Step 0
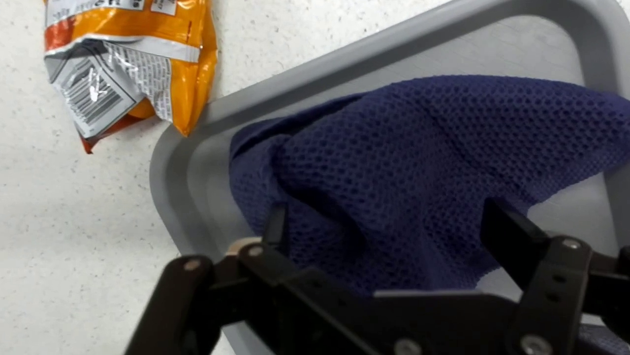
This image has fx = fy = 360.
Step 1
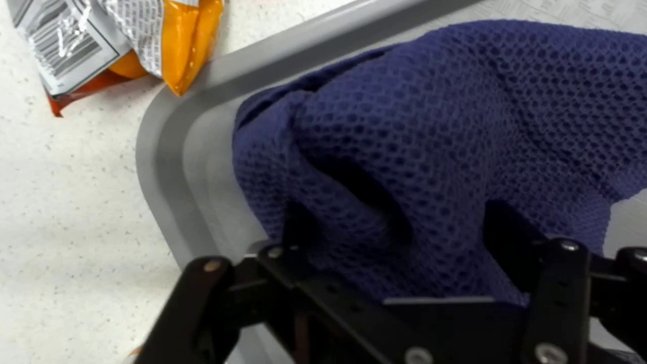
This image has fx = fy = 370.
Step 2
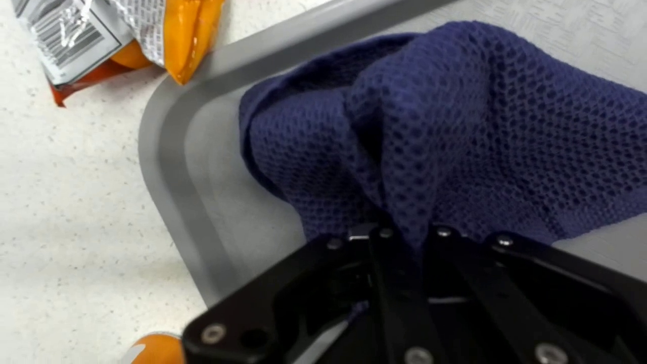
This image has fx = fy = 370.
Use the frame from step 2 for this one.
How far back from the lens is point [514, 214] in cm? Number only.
17.2
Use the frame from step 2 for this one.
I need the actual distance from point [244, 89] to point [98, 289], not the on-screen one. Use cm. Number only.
17.9
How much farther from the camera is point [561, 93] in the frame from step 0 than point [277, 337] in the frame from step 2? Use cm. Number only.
11.7
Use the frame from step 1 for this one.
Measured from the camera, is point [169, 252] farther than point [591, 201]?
yep
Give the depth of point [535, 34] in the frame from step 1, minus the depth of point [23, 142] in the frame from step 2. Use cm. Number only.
-8.5
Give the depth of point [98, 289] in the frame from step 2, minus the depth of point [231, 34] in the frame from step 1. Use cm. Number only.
6.0
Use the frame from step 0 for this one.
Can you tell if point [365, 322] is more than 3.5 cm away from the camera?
yep
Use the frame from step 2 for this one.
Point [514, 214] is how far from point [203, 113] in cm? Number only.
17.1
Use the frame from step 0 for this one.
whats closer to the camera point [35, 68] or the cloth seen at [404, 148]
cloth seen at [404, 148]
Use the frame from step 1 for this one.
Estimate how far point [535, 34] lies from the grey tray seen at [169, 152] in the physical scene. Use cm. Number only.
18.9
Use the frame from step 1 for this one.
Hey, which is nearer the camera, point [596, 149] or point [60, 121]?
point [596, 149]
